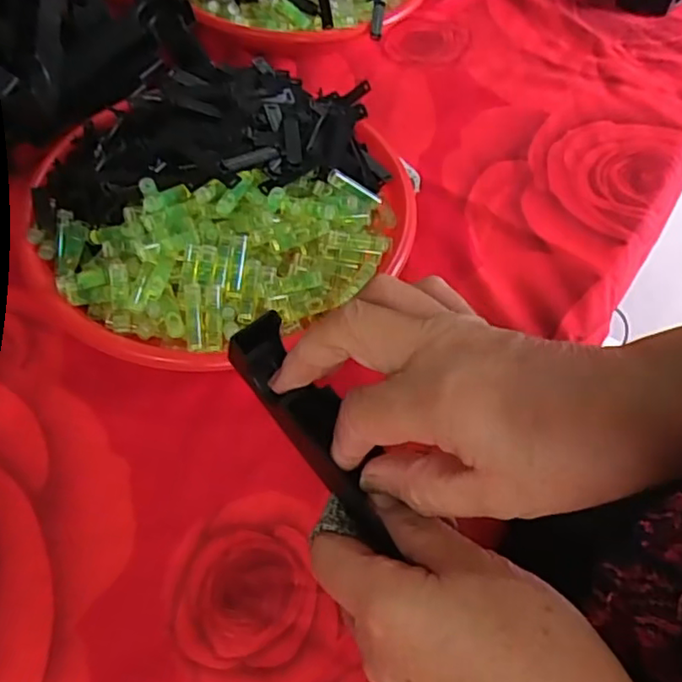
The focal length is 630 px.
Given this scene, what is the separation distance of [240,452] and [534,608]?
0.184 metres

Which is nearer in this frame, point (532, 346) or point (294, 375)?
point (532, 346)

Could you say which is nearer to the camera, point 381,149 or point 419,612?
point 419,612

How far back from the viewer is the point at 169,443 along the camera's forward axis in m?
0.355

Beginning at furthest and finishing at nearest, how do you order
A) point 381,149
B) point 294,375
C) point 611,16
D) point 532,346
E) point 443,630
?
point 611,16 > point 381,149 > point 294,375 > point 532,346 > point 443,630

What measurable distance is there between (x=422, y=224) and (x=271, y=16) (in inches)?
9.42

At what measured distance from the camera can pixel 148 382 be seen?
1.220 feet

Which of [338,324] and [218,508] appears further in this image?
[218,508]

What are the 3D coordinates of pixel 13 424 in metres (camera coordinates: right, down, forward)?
(-0.189, 0.048, 0.361)

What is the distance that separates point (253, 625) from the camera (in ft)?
1.004

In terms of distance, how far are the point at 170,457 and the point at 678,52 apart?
1.917 feet

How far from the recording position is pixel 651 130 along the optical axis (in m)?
0.519

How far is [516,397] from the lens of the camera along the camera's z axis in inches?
8.66

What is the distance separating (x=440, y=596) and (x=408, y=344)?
0.091 m

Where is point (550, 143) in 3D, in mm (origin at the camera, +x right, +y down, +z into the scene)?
(171, -161, 511)

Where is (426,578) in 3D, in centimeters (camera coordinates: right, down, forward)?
(3.1, 8.5, 22.5)

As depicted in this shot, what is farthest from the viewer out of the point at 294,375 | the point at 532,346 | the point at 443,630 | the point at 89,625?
the point at 89,625

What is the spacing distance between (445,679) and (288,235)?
26.8 cm

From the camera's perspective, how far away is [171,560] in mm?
322

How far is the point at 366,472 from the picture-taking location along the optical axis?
26.1 centimetres

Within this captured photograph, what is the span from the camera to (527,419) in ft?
0.715

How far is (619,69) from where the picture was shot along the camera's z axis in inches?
22.32

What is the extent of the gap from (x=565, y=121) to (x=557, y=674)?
1.464ft
